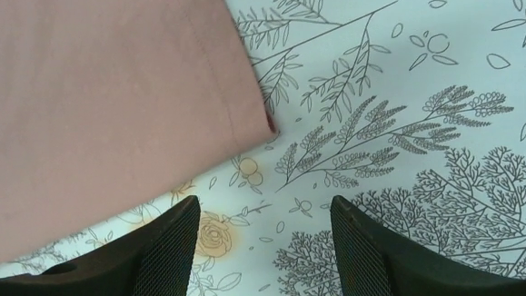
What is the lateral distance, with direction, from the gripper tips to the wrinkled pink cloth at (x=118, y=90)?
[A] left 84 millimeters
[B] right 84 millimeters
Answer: A
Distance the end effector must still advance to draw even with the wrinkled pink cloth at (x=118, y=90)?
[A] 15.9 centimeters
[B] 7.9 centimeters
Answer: B
